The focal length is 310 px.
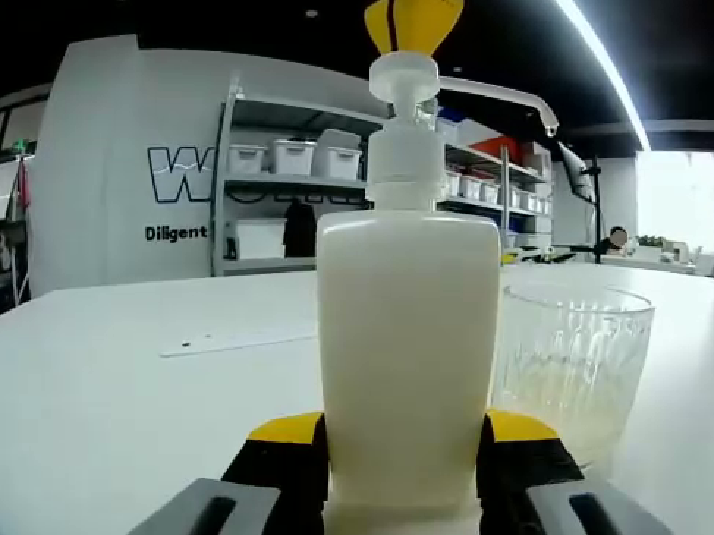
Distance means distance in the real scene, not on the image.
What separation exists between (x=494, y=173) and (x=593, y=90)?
1851mm

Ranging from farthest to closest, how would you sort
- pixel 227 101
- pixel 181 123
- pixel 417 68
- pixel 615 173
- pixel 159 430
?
pixel 615 173, pixel 181 123, pixel 227 101, pixel 159 430, pixel 417 68

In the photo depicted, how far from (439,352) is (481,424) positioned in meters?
0.03

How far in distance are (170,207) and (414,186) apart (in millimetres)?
2535

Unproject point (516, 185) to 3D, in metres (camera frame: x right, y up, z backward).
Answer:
(2.317, 1.248, -4.049)

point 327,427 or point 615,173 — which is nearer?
point 327,427

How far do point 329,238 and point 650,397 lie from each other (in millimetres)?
244

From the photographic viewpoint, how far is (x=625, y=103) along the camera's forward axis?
2172 millimetres

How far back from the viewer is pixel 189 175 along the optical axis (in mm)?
2150

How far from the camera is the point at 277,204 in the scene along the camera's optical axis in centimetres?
254.5

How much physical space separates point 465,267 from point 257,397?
0.586ft

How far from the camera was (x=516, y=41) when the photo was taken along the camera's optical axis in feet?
6.96

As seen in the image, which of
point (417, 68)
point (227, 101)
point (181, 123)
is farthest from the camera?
point (181, 123)

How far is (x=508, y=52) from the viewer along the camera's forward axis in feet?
7.65

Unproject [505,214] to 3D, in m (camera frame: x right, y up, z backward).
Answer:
(1.706, 0.635, -3.301)

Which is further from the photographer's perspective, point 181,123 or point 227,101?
point 181,123

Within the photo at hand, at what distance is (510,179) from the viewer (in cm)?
389.5

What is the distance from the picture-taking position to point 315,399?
20.0cm

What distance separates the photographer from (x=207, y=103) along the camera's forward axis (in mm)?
2117

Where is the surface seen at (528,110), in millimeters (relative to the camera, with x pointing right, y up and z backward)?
(2280, 2226, -3431)

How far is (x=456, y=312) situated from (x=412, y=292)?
0.01m

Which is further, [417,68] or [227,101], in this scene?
[227,101]

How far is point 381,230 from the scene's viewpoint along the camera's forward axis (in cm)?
8.6
